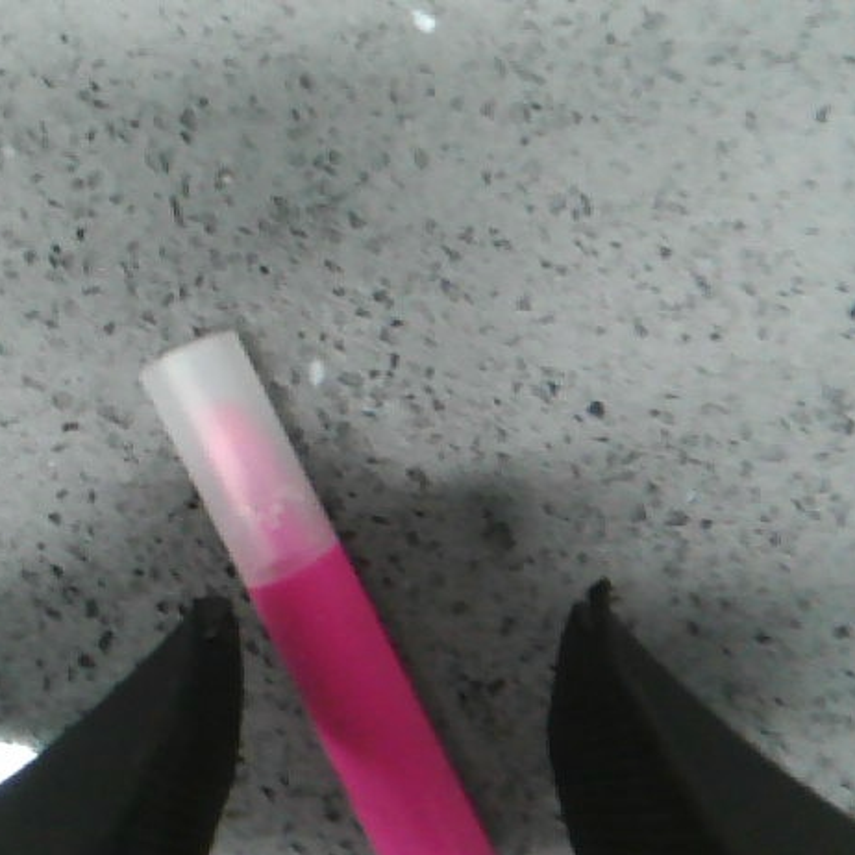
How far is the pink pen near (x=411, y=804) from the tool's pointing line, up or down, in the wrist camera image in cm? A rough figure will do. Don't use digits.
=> Three centimetres down
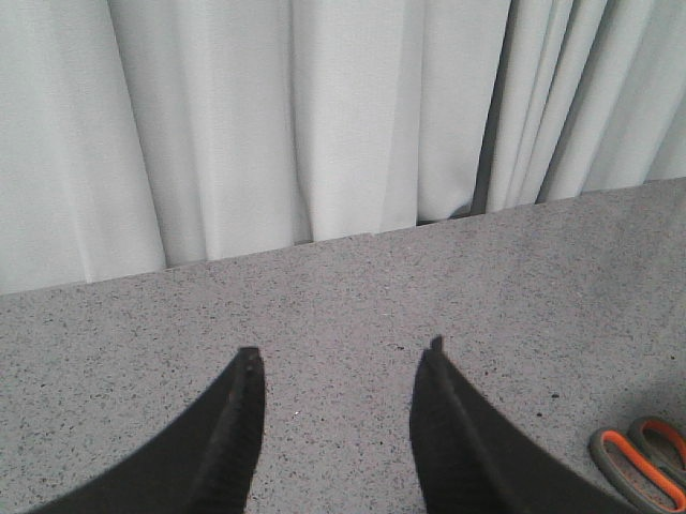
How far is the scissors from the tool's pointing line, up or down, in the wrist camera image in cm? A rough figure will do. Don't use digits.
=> Twenty-two centimetres down
